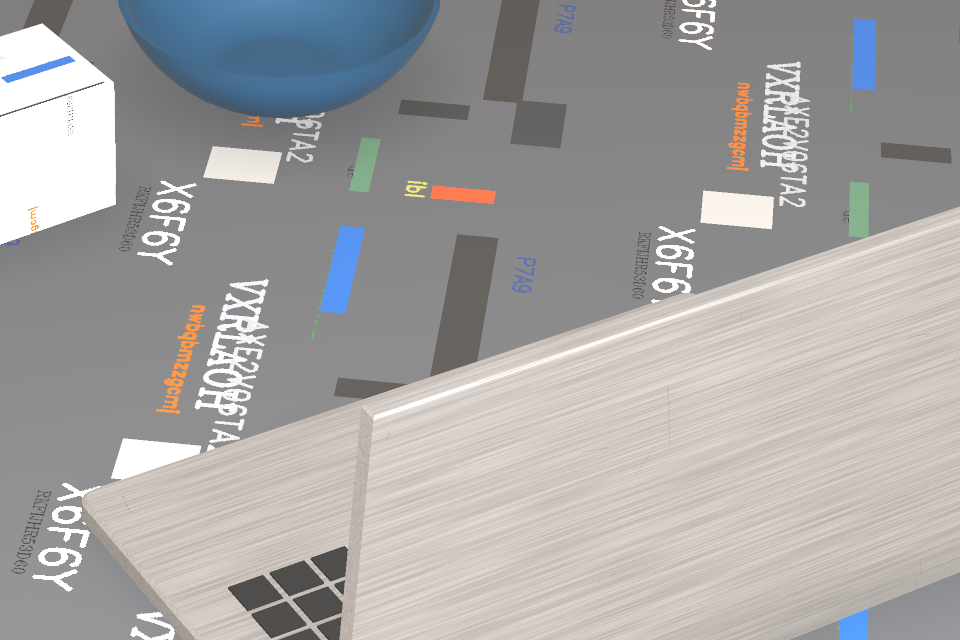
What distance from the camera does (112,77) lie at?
174.0cm

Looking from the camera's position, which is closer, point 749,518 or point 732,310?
point 732,310

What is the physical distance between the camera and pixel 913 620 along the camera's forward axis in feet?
4.663

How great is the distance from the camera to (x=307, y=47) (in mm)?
1765

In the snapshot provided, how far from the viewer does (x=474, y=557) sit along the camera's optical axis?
4.128 ft

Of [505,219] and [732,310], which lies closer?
[732,310]

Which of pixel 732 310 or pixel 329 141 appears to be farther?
pixel 329 141

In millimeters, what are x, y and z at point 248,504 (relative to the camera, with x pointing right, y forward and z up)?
(-95, 1445, -76)

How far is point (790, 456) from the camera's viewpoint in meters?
1.328

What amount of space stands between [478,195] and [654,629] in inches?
14.63

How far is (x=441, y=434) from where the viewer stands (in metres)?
1.206

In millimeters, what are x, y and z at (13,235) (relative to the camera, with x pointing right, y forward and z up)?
(-215, 1616, 39)

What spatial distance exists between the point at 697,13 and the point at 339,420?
0.418 metres

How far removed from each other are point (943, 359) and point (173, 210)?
17.50 inches

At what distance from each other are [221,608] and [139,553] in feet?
0.158

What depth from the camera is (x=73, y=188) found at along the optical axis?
1.624 metres

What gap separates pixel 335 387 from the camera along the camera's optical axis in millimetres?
1535
